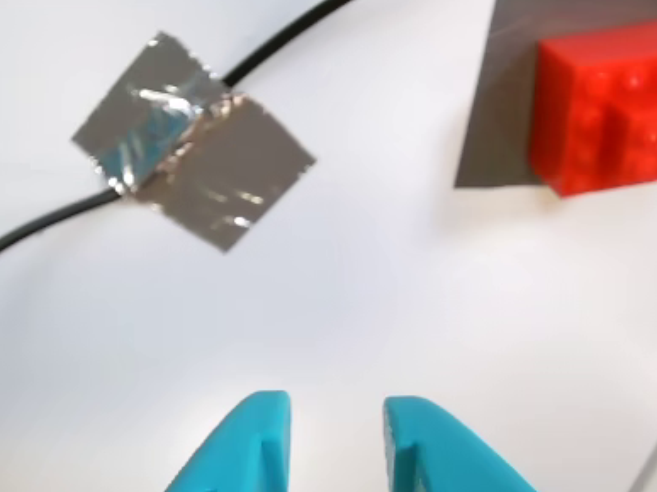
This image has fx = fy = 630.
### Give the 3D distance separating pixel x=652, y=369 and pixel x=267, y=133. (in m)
0.152

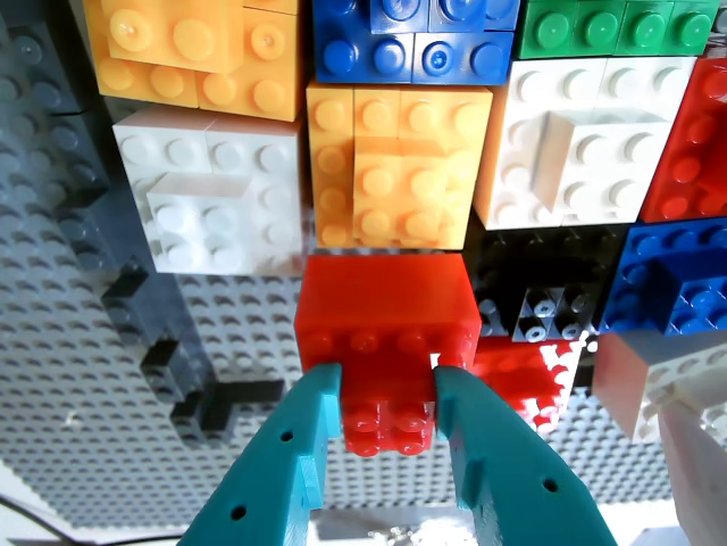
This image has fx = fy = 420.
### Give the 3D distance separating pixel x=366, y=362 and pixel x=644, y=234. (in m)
0.065

